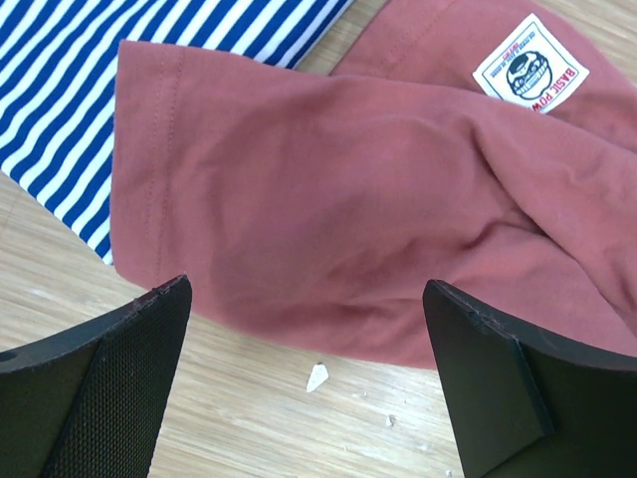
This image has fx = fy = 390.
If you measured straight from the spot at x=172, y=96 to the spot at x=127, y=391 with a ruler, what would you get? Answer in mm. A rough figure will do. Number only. 121
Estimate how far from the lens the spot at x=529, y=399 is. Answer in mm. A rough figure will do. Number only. 79
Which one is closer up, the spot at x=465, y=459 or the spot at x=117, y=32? spot at x=465, y=459
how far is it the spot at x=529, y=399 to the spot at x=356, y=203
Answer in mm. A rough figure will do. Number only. 120
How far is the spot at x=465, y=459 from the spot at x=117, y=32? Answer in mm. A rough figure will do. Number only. 212
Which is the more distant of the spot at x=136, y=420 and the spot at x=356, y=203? spot at x=356, y=203
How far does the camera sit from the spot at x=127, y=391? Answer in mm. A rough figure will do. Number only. 97
